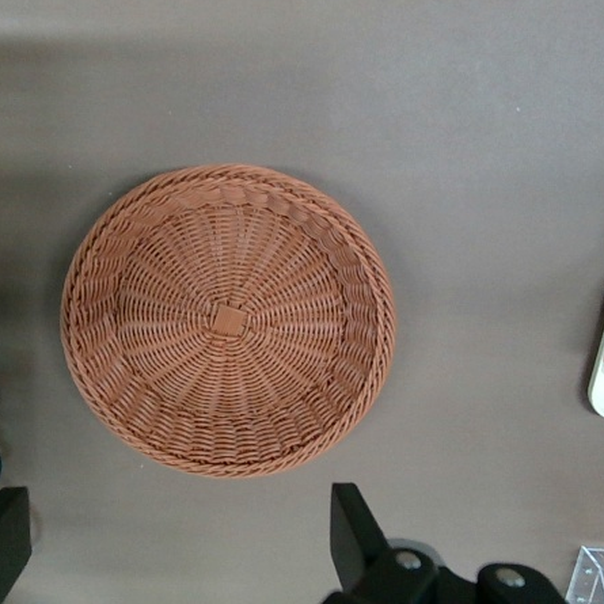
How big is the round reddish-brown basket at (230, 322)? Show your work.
Physical size ~ 29.0 cm
Edges: (61, 321), (395, 321)
Size in the image = 395 - 61 = 334 px
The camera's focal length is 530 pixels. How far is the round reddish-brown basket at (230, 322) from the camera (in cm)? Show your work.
Depth = focal length * physical size / size in the image = 530 * 29.0 / 334 = 46.0 cm
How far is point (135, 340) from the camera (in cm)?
50.5
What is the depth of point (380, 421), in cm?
54.7
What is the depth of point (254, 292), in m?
0.492
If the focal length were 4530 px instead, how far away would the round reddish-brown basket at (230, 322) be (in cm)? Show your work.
Depth = focal length * physical size / size in the image = 4530 * 29.0 / 334 = 393.3 cm
